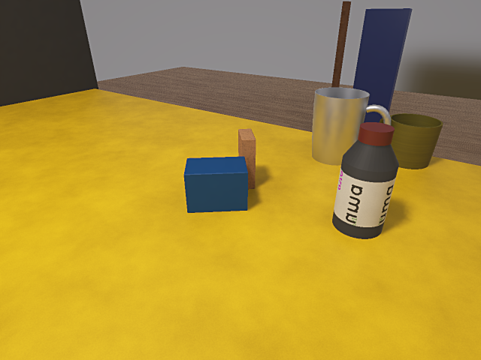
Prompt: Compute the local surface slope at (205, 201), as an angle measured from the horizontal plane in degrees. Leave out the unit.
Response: 90

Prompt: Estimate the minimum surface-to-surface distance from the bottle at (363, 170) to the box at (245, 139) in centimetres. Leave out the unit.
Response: 10.7

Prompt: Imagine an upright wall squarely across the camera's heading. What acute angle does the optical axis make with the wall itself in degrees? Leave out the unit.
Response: 62

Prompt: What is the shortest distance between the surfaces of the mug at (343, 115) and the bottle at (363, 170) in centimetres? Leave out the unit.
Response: 12.0

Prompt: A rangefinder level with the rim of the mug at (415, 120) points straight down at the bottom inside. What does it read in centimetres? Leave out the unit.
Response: 6.3

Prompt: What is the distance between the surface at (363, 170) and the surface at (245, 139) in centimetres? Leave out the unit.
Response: 14.6

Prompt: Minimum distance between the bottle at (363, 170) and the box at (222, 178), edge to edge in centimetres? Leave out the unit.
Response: 9.5

